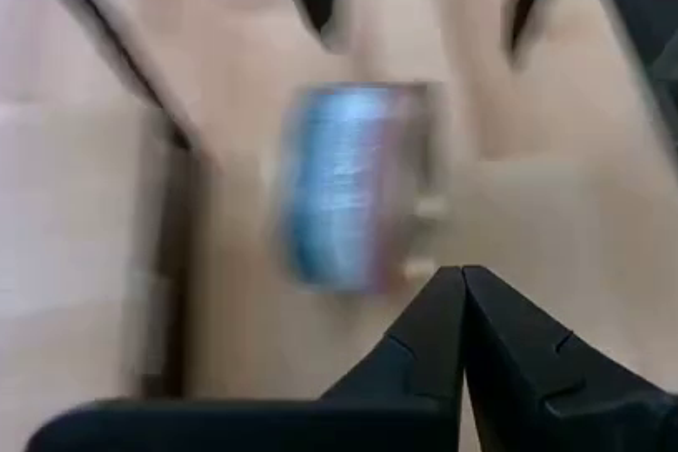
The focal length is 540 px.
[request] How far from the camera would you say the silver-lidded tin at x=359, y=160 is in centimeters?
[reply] About 17.2 cm.
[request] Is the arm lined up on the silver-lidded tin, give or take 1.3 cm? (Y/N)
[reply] N
